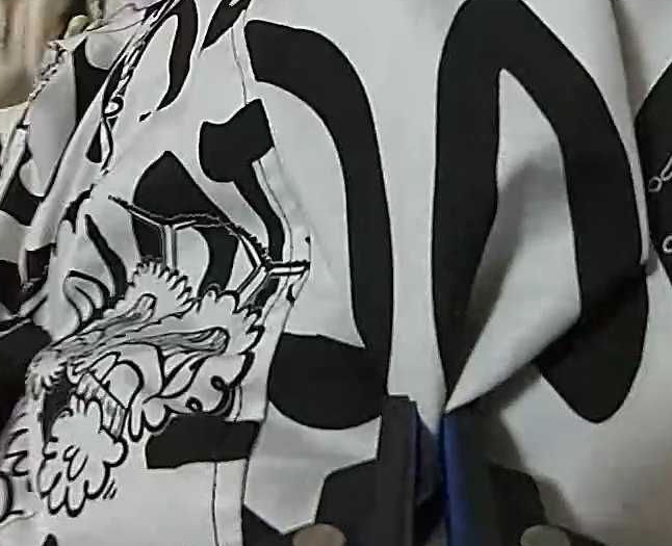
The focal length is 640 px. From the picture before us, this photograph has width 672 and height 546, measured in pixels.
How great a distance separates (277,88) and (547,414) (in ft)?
0.338

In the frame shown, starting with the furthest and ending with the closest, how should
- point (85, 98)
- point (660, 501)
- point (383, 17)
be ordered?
point (85, 98) > point (383, 17) > point (660, 501)

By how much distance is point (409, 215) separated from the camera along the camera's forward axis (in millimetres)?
126

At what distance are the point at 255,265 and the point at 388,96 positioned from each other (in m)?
0.058

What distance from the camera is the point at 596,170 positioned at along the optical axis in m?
0.110

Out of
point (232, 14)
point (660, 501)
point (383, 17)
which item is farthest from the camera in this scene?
point (232, 14)

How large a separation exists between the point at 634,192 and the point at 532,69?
0.032 metres

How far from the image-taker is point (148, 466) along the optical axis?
0.147 m

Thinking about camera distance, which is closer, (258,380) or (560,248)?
(560,248)

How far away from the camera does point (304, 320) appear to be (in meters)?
0.144

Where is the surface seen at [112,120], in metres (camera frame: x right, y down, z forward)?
(-0.087, -0.057, 0.230)

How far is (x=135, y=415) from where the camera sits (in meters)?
0.158

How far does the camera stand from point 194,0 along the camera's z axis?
0.222 meters

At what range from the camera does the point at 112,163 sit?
22.2cm

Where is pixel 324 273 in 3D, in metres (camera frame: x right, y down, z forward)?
(-0.003, 0.000, 0.147)

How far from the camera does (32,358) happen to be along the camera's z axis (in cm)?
22.8

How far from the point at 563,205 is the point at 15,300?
9.68 inches

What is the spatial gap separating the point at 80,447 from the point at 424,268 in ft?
0.383

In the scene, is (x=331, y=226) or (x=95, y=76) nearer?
(x=331, y=226)

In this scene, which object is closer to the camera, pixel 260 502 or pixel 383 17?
pixel 260 502

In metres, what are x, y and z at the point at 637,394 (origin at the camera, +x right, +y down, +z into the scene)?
(0.053, 0.022, 0.104)

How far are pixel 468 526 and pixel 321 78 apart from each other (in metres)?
0.108

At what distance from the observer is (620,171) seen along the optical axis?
10.9 cm
